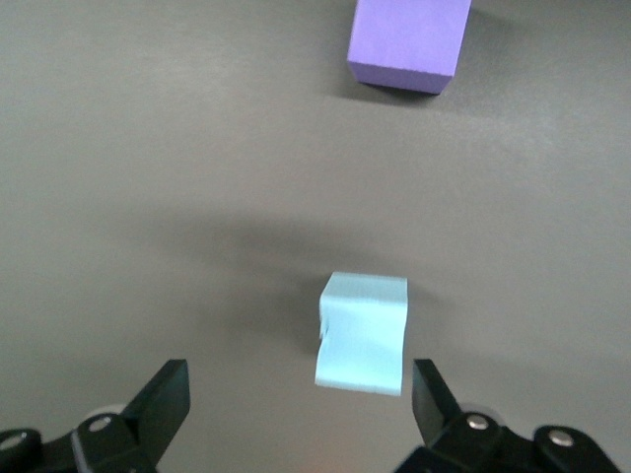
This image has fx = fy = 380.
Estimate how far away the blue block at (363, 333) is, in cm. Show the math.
True size ≈ 5.5 cm
Opposite edges: (320, 330), (404, 337)
Size in pixels = √((404 − 320)² + (337 − 330)²) = 84 px
Depth = focal length × true size / size in pixels = 380 × 5.5 / 84 = 24.9 cm
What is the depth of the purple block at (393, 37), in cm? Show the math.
True size ≈ 6.3 cm
Opposite edges: (351, 31), (461, 48)
Size in pixels = √((461 − 351)² + (48 − 31)²) = 111 px
Depth = focal length × true size / size in pixels = 380 × 6.3 / 111 = 21.6 cm
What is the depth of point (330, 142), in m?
0.291
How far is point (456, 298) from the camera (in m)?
0.297
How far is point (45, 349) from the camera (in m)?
0.377
